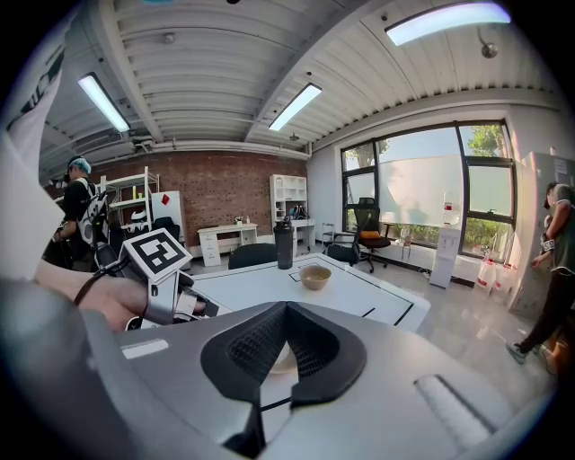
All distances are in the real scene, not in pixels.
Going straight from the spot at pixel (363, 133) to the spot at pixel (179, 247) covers 3.4 meters.
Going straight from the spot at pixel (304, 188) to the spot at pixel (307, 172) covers 0.6 meters.
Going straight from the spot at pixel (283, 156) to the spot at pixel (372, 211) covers 2.7 meters.
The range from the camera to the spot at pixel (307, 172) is 3.9 meters.
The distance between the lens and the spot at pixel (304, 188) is 3.7 meters.
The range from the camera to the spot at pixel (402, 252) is 1.9 meters.
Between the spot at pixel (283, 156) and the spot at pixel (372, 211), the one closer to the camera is the spot at pixel (372, 211).
